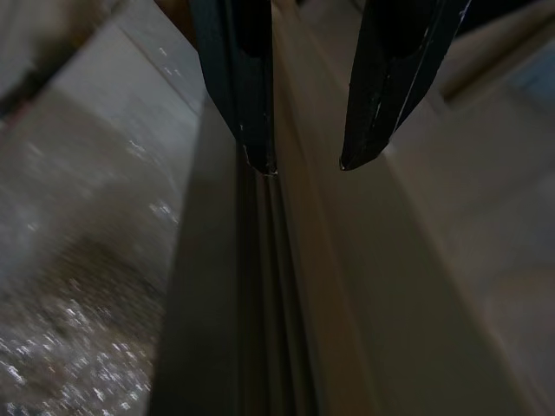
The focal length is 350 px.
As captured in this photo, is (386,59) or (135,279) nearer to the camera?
(386,59)

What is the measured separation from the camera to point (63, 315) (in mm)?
342

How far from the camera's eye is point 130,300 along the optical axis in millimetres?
367

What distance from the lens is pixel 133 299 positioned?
1.206 ft

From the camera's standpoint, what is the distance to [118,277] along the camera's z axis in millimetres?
367

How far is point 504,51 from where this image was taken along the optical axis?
2.708ft

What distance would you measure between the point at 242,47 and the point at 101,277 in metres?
0.359

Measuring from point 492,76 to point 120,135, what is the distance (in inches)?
33.32

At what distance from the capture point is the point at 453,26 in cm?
6.5

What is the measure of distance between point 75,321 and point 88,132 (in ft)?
0.697

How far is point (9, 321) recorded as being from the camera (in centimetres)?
32.6

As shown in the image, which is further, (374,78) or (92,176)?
(92,176)

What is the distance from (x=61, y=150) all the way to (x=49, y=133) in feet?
0.078

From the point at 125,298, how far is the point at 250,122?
34.1 cm

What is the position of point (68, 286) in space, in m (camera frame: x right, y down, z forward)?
(-0.215, 0.073, 0.346)

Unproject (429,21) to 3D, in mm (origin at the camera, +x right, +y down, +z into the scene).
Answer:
(29, -37, 64)

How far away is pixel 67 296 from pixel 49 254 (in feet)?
0.158

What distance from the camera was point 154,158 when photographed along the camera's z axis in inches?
15.89

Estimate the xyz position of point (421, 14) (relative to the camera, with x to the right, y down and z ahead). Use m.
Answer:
(0.027, -0.038, 0.064)

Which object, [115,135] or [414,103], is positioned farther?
[115,135]

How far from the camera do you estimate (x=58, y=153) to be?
1.273 feet
